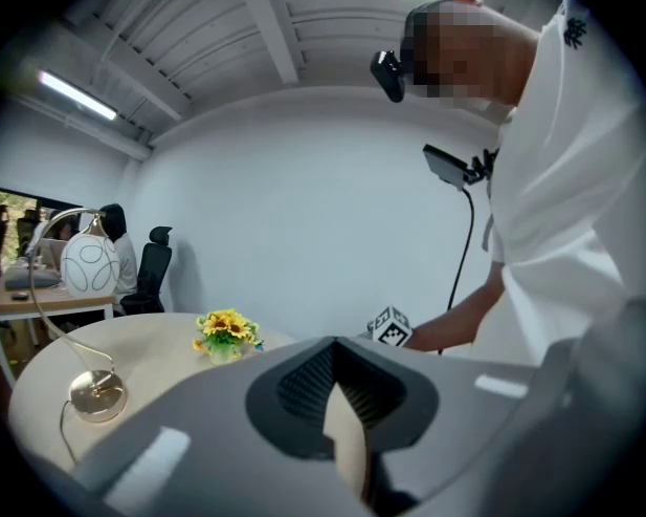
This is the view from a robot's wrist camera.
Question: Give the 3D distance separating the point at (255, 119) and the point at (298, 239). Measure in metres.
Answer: About 1.311 m

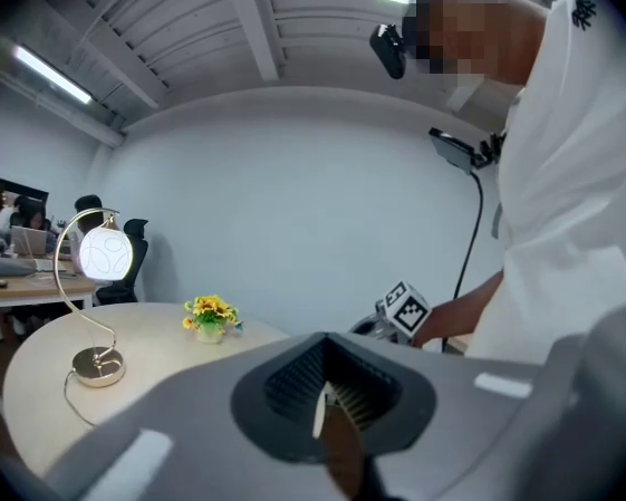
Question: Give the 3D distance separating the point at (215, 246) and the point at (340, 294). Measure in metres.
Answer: About 1.022 m

